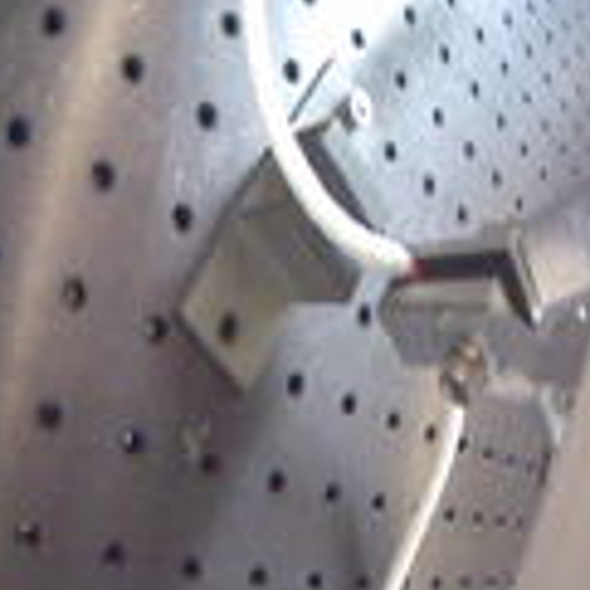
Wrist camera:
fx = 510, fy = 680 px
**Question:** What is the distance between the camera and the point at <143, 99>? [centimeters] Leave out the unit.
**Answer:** 14

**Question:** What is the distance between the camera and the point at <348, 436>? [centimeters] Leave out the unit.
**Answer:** 18

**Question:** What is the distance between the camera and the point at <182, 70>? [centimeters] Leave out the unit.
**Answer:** 14

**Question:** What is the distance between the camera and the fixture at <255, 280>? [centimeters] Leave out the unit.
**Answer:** 15

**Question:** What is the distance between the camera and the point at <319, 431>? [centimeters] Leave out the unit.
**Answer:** 17

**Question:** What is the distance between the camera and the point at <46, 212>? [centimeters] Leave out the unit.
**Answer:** 12

